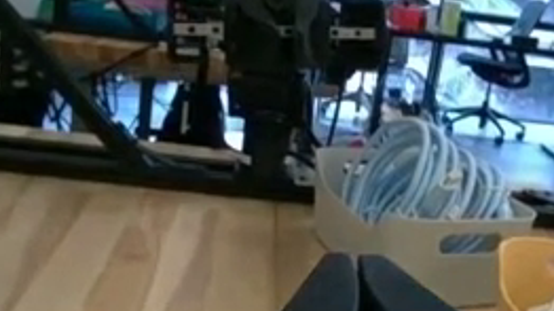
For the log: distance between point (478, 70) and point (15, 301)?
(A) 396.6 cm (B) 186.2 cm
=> (A) 396.6 cm
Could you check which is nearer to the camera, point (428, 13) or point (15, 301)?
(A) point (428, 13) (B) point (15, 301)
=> (B) point (15, 301)
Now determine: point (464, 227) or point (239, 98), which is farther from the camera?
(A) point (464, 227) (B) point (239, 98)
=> (B) point (239, 98)
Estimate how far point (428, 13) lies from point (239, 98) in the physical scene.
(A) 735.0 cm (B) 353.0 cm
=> (B) 353.0 cm
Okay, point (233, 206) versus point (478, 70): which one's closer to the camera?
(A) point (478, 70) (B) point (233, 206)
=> (B) point (233, 206)
